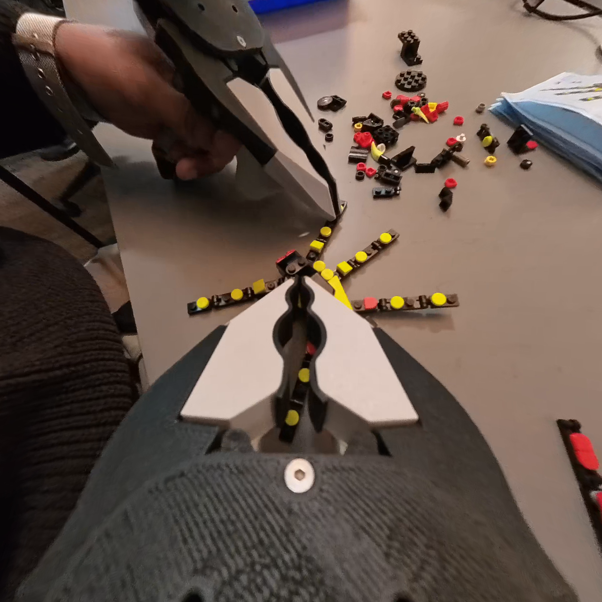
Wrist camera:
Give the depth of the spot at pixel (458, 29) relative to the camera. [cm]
30.5 centimeters
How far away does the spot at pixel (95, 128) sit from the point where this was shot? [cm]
27.0 centimeters
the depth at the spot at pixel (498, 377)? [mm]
150 millimeters
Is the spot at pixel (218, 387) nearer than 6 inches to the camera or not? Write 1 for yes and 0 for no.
1
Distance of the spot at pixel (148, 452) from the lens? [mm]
57 millimeters
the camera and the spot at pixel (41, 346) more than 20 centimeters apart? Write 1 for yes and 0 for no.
0
